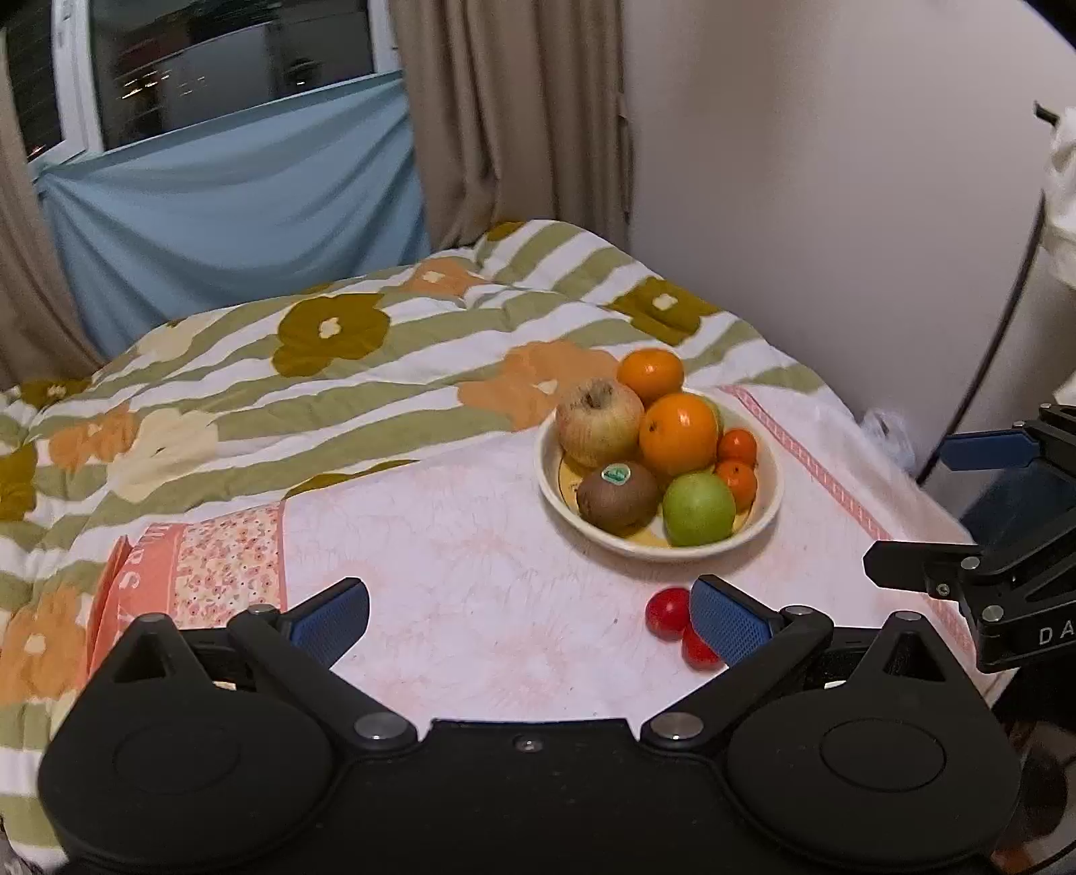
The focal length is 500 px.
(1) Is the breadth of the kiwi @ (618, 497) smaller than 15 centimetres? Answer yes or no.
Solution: Yes
